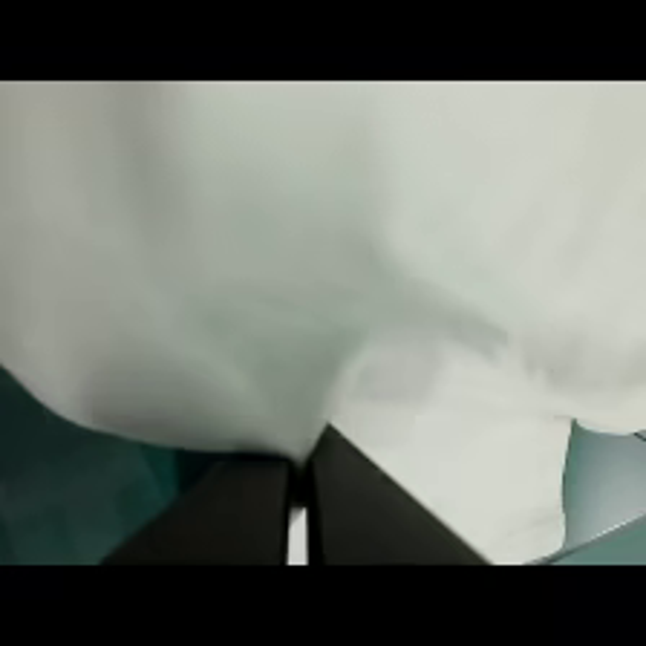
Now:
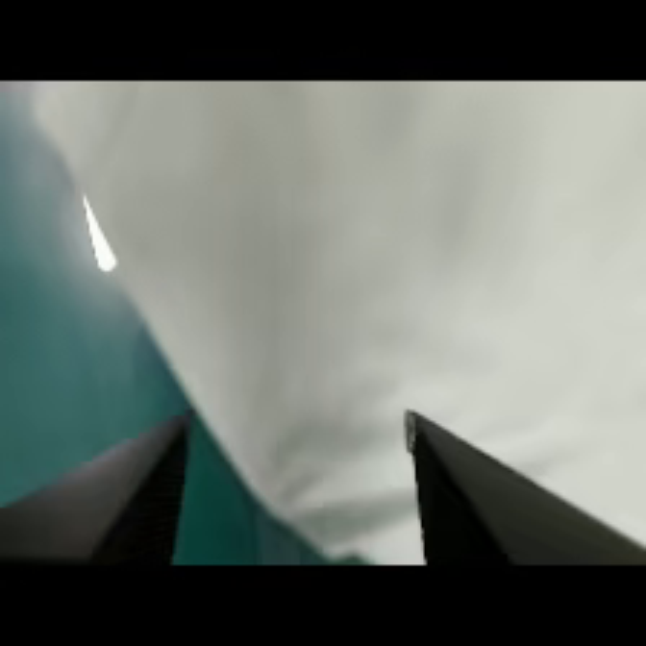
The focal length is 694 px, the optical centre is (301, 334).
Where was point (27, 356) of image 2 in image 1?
out of view
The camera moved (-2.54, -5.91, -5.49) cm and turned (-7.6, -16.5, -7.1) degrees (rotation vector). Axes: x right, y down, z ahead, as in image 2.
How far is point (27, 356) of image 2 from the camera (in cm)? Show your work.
Match in image 1: out of view, so can't triangulate
Depth ≈ 26.8 cm
